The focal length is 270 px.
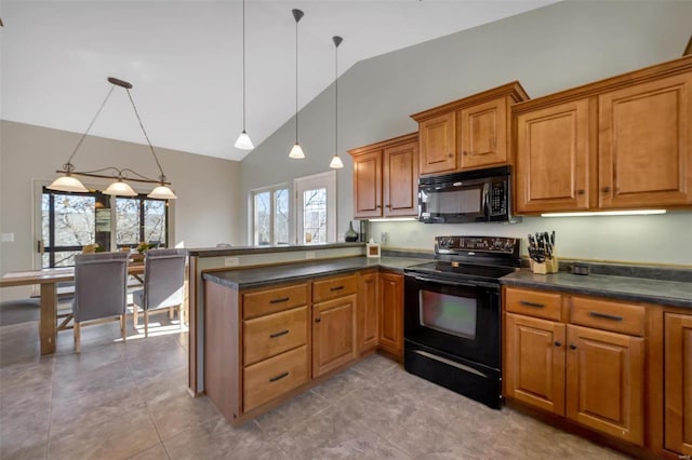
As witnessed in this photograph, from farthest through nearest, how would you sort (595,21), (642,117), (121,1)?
(121,1), (595,21), (642,117)

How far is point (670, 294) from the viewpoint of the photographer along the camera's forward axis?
146cm

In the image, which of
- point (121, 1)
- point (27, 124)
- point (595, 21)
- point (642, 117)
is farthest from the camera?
point (27, 124)

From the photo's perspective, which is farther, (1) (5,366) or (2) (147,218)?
(2) (147,218)

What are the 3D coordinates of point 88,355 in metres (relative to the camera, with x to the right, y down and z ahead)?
(-2.63, 1.28, 2.74)

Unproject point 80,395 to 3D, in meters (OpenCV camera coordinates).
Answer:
(-2.06, 1.29, 2.08)

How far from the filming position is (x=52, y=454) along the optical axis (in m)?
1.54

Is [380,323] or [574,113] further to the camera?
[380,323]

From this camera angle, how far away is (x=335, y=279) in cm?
230

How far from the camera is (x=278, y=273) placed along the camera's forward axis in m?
2.08

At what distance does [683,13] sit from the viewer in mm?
1832

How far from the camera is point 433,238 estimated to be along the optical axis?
3045 millimetres

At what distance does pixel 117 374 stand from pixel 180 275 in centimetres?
122

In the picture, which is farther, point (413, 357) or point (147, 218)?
point (147, 218)

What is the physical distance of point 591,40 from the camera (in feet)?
7.04

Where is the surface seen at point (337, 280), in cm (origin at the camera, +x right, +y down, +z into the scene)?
(-7, 43, 232)

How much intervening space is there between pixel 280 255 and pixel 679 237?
2.99 meters

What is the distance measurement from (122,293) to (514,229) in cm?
419

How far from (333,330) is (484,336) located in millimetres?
1173

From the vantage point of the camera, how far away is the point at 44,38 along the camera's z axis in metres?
2.85

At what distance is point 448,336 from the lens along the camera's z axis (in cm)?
218

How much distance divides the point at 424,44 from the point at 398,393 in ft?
11.9

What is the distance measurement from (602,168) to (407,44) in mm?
2520
